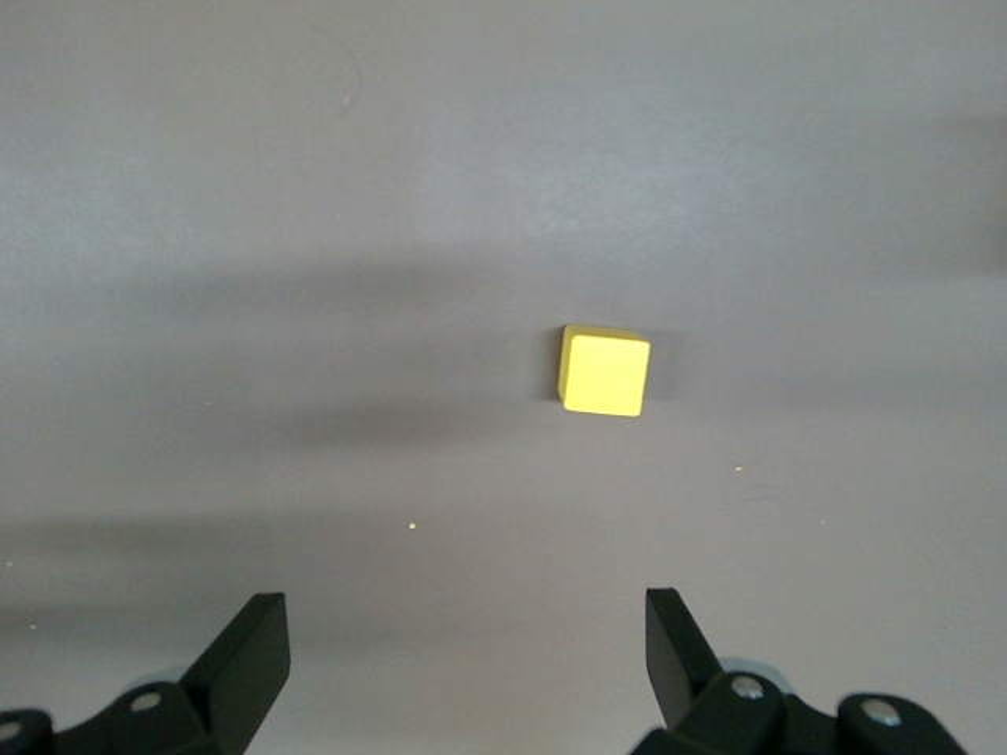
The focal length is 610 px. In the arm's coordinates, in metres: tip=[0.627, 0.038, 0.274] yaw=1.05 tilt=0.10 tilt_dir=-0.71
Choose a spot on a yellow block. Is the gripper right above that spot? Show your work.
Yellow block: at (603, 362)
Spot straight below the gripper: (495, 381)
Offset right in the image ≈ 0.070 m
Offset up in the image ≈ 0.021 m
Image right, in the arm's axes = (cos(yaw), sin(yaw)) = (cos(1.05), sin(1.05)) = (0.498, 0.867)
Image up, in the arm's axes = (-sin(yaw), cos(yaw)) = (-0.867, 0.498)
Move = offset right × image right + offset up × image up = 0.070 × (0.498, 0.867) + 0.021 × (-0.867, 0.498) = (0.017, 0.071) m
Target = tip + move = (0.627, 0.038) + (0.017, 0.071) = (0.644, 0.109) m
Distance to move = √(0.017² + 0.071²) = 0.073 m
Lined up (within 0.02 m)? 0.073 ≥ 0.02, so no
